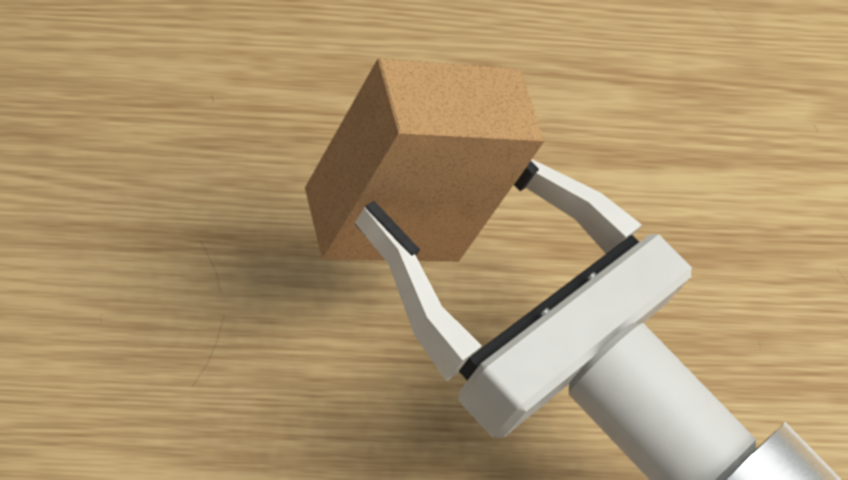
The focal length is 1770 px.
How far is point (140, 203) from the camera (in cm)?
88.5
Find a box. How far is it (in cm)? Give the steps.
Location: (424, 157)
Endpoints: (321, 158), (529, 162)
Size in the image = sqrt((529 - 321)^2 + (162 - 158)^2) = 208 px
Actual size: about 9.4 cm
Distance from the camera = focal length * actual size / size in the image = 1770 * 9.4 / 208 = 80.0 cm
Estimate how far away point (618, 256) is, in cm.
77.7
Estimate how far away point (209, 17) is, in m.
0.953
